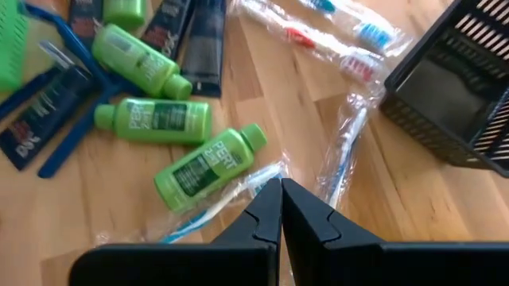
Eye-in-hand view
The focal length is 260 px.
On a slide of this picture viewed from its reverse side, which way from the bright green little bottle located at column 137, row 62 is the dark blue shave butter tube located at column 40, row 121, left or right?
[A] left
[B] right

[B]

Would shifting the gripper to the left, as the camera sees it, shrink its sideways misalignment with the dark blue shave butter tube located at column 40, row 121?
[A] no
[B] yes

[B]

Which half of the photo, left or right, would you crop off to get rid of the bright green little bottle located at column 137, row 62?
[A] left
[B] right

[A]

